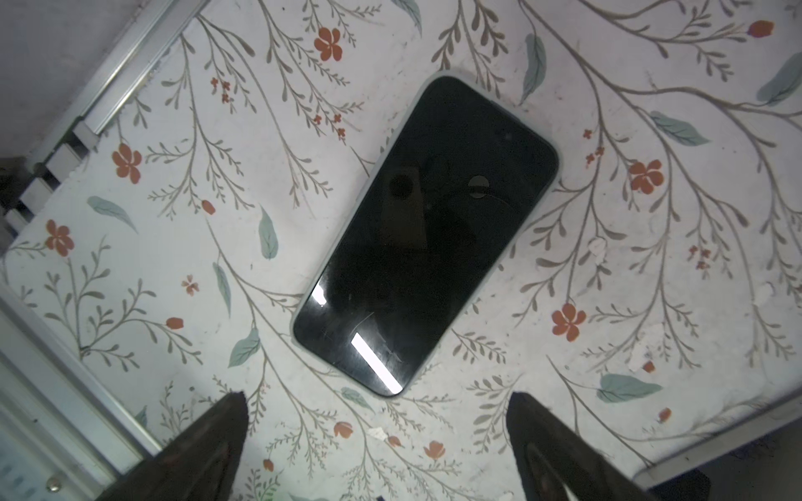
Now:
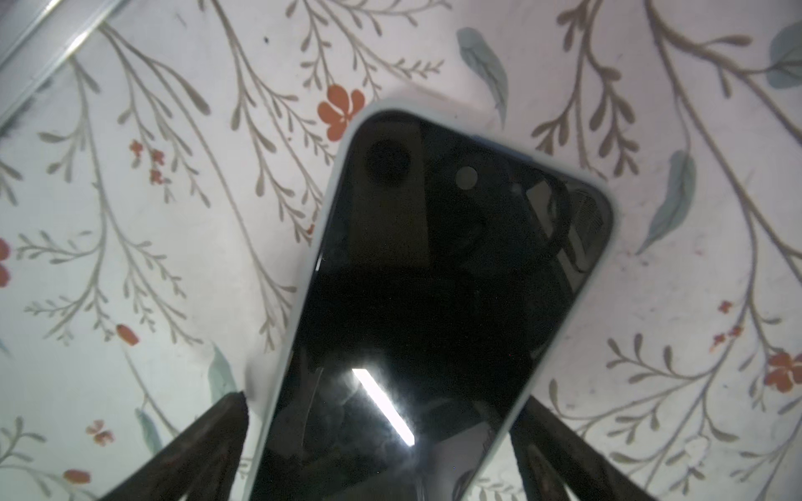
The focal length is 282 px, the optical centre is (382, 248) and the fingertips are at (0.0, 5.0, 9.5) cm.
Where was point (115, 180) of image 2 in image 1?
[202, 104]
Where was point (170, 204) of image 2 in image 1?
[233, 114]
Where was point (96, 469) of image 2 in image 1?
[186, 316]
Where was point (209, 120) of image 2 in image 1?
[254, 59]
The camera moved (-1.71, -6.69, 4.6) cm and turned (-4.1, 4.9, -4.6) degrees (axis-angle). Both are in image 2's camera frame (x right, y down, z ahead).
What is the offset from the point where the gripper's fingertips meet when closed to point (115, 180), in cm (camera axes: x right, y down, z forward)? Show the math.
Match in image 1: (202, 104)
Lens distortion: small, but non-square pixels can throw off triangulation
Depth ≈ 8.3 cm
Right of the camera = (x - centre x) * depth / focal length = (115 - 382) * 8.3 / 282 = -7.9 cm
Down from the camera = (y - centre y) * depth / focal length = (180 - 248) * 8.3 / 282 = -2.0 cm
From the fingertips = (right, down, depth) - fingertips = (-7.9, -2.0, 8.3) - (0.0, 5.0, 9.5) = (-7.9, -7.0, -1.2) cm
Between the fingers? no
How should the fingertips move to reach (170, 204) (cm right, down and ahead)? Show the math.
Match in image 1: (233, 114)
Lens distortion: small, but non-square pixels can throw off triangulation
Depth ≈ 8.4 cm
Right of the camera = (x - centre x) * depth / focal length = (170 - 382) * 8.4 / 282 = -6.3 cm
Down from the camera = (y - centre y) * depth / focal length = (204 - 248) * 8.4 / 282 = -1.3 cm
From the fingertips = (right, down, depth) - fingertips = (-6.3, -1.3, 8.4) - (0.0, 5.0, 9.5) = (-6.3, -6.3, -1.1) cm
Between the fingers? no
